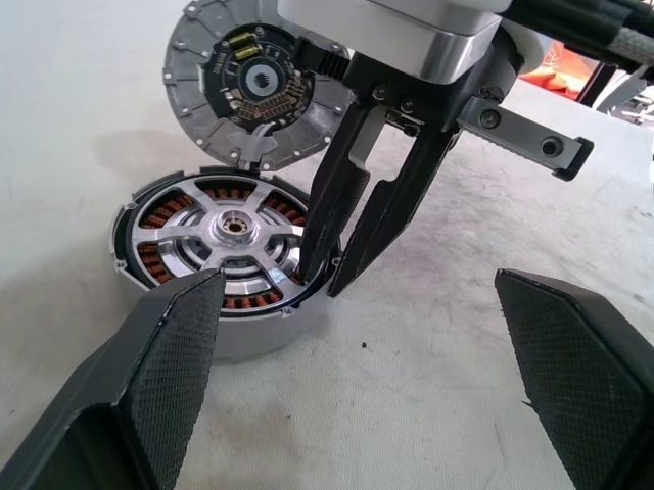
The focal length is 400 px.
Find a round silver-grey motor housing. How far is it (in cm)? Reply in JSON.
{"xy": [230, 219], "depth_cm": 18.5}
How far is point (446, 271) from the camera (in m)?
0.27
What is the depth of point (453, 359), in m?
0.21
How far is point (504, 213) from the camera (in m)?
0.34
